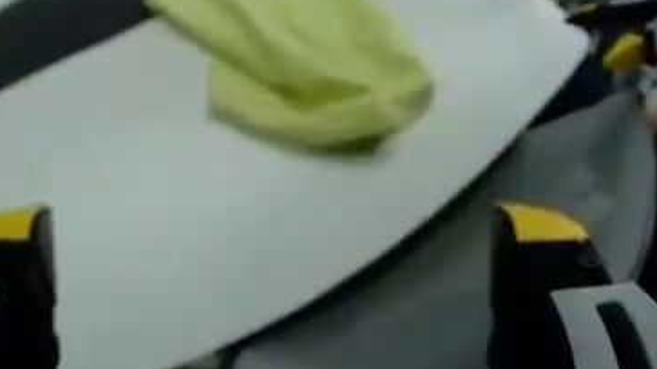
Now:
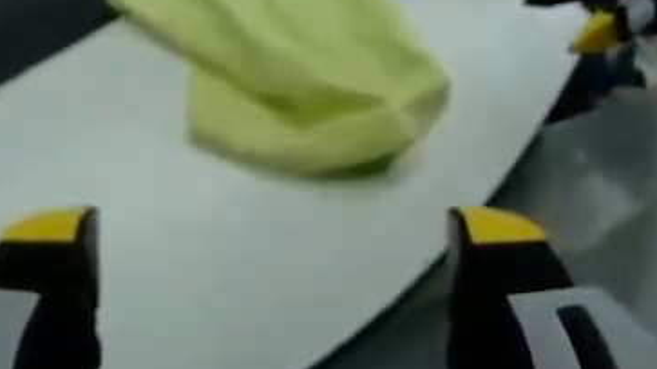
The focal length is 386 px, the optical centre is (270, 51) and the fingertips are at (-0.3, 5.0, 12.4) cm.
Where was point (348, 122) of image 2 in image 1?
[343, 108]
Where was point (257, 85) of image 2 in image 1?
[269, 76]
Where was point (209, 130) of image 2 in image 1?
[227, 110]
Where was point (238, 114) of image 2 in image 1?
[251, 98]
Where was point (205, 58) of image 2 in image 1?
[226, 53]
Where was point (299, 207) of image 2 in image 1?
[298, 175]
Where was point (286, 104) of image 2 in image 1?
[292, 92]
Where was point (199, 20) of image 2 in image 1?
[223, 23]
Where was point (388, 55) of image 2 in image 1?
[382, 59]
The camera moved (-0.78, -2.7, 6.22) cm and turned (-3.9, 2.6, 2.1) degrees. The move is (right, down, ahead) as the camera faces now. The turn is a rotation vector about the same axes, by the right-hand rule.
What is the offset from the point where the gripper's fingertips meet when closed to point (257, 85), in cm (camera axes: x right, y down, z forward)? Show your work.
In image 1: (269, 76)
Lens distortion: small
Corrected for the turn = (269, 76) rotated by (3.9, -2.6, -2.1) degrees = (252, 50)
Disparity in y = 50 - 85 = -35 px
Pixels from centre = 50 - 51 = -1 px
Depth = (focal length · move down - pixels from centre · move ahead) / disparity = (386 · (-2.7) - (-1) · 6.22) / (-35) = (-1042.2 - (-6.22)) / (-35) = -1035.98 / (-35) = 29.6 cm
Right of the camera = (x - centre x) · depth / focal length = (257 - 270) · 29.6 / 386 = -1.0 cm
Down from the camera = (y - centre y) · depth / focal length = (85 - 51) · 29.6 / 386 = 2.6 cm
From the fingertips = (right, down, depth) - fingertips = (-1.0, 2.6, 29.6) - (-0.3, 5.0, 12.4) = (-0.7, -2.4, 17.2) cm
Between the fingers? no
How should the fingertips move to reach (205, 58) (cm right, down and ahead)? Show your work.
In image 1: (226, 53)
Lens distortion: small
Corrected for the turn = (226, 53) rotated by (3.9, -2.6, -2.1) degrees = (208, 29)
Disparity in y = 29 - 58 = -29 px
Pixels from centre = 29 - 51 = -22 px
Depth = (focal length · move down - pixels from centre · move ahead) / disparity = (386 · (-2.7) - (-22) · 6.22) / (-29) = (-1042.2 - (-136.84)) / (-29) = -905.36 / (-29) = 31.2 cm
Right of the camera = (x - centre x) · depth / focal length = (205 - 270) · 31.2 / 386 = -5.3 cm
Down from the camera = (y - centre y) · depth / focal length = (58 - 51) · 31.2 / 386 = 0.6 cm
From the fingertips = (right, down, depth) - fingertips = (-5.3, 0.6, 31.2) - (-0.3, 5.0, 12.4) = (-5.0, -4.4, 18.8) cm
Between the fingers? no
